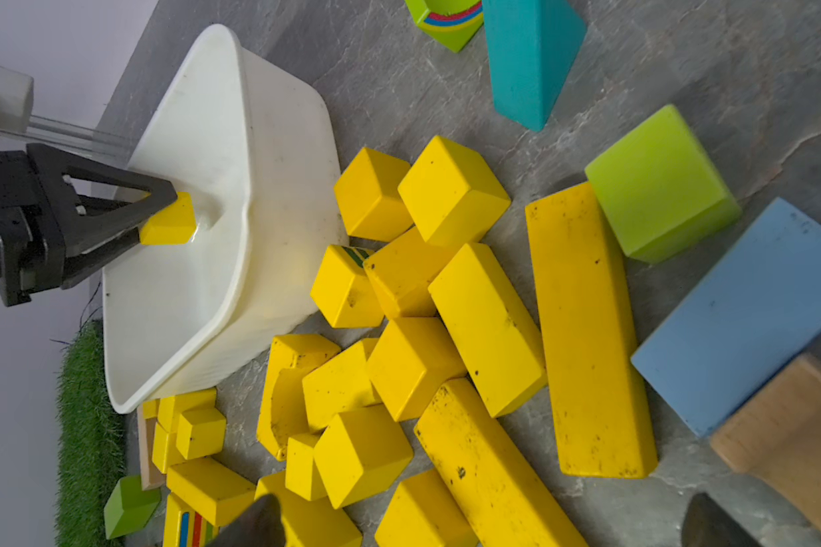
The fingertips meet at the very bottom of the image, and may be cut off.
Align with the long yellow bar: left or right?
right
Align with the yellow cube: left or right?
left
How deep is the long yellow bar relative to the fingertips, in the gripper's pointing direction (cm)?
4.6
